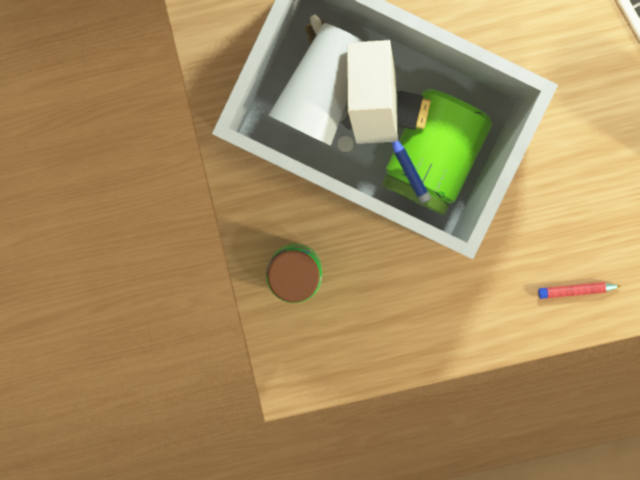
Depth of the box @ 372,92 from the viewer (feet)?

4.3

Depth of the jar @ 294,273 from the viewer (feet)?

4.5

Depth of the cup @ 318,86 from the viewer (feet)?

4.4

